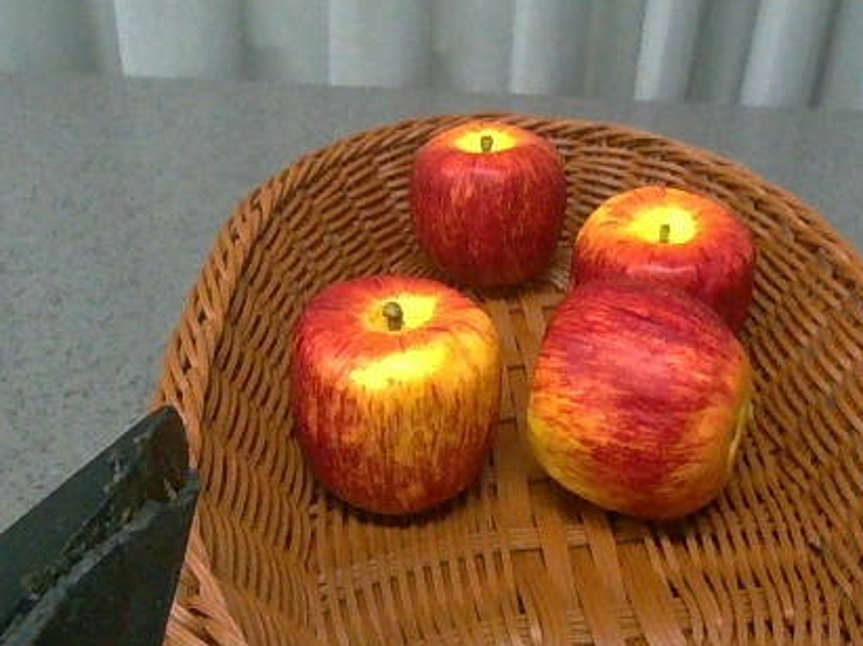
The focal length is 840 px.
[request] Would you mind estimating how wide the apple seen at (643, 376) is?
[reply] Best guess: 63 millimeters.
